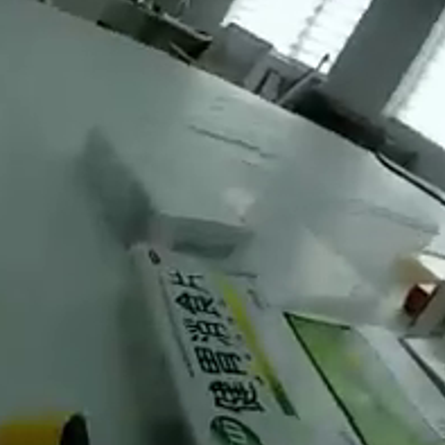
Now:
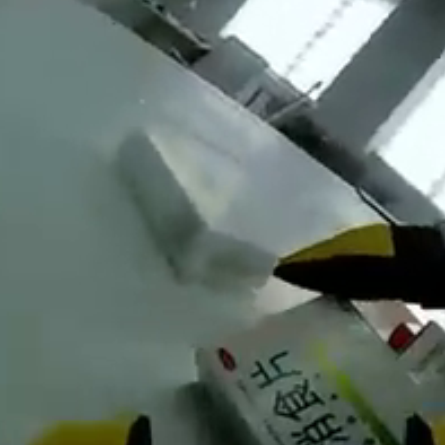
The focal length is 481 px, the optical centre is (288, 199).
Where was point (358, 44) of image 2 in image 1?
[359, 12]
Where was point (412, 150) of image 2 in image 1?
[429, 108]
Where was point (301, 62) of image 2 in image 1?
[305, 38]
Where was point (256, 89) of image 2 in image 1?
[264, 72]
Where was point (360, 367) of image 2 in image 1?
moved
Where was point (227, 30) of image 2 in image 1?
[226, 19]
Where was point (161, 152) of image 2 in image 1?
[117, 144]
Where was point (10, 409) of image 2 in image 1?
out of view
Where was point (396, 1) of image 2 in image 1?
out of view
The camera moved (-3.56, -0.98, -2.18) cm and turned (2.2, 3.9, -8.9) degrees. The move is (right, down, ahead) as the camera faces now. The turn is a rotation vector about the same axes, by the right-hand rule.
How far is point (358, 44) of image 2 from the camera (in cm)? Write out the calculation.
Match in image 1: (359, 12)
Lens distortion: too large to triangulate
Depth by eye ≈ 363.9 cm
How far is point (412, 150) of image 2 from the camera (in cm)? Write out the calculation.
Match in image 1: (429, 108)
Lens distortion: too large to triangulate
Depth by eye ≈ 306.5 cm
